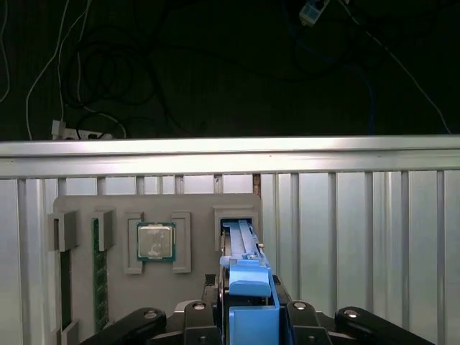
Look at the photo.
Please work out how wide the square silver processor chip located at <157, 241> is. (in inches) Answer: Around 1.4 in.
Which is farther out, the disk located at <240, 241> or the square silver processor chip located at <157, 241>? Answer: The square silver processor chip.
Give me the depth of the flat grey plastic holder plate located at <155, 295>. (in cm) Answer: Around 28.3 cm.
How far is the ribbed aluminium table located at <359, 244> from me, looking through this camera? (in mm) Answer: Around 299 mm.
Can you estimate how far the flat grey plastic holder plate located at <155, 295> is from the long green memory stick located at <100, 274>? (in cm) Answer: Around 5.7 cm.
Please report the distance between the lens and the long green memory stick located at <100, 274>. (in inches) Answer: Around 10.4 in.
